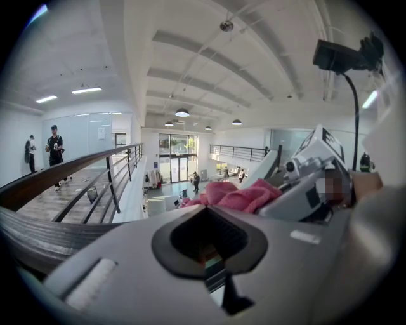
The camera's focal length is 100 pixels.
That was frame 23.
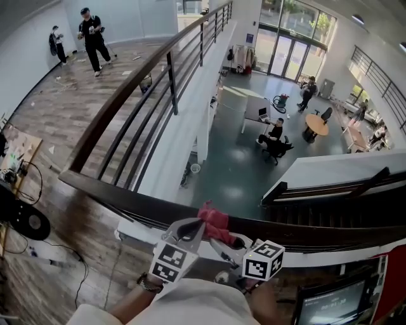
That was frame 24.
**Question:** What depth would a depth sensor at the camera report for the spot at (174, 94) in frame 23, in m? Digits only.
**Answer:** 4.12

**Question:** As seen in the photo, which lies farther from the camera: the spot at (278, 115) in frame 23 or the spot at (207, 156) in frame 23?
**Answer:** spot at (207, 156) in frame 23

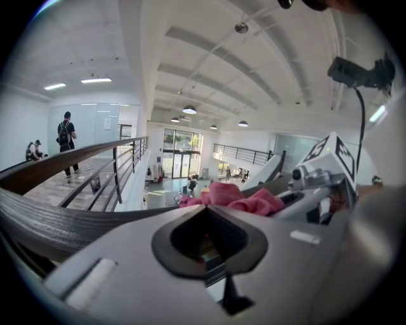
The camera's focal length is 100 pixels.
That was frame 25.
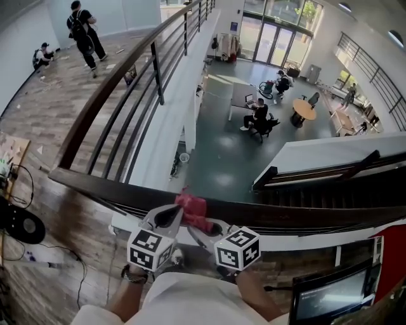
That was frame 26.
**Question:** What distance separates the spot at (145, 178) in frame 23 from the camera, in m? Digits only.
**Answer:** 6.37

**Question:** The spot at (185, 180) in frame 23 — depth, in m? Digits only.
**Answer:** 8.47

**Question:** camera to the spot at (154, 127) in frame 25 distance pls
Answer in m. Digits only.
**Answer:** 6.35

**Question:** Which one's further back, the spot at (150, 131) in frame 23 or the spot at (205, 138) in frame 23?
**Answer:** spot at (205, 138) in frame 23

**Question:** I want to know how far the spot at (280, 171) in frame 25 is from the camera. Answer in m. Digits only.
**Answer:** 3.89

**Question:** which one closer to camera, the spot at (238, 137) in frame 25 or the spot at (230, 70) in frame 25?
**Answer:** spot at (230, 70) in frame 25

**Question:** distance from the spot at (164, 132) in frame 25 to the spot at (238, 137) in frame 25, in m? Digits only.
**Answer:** 5.53

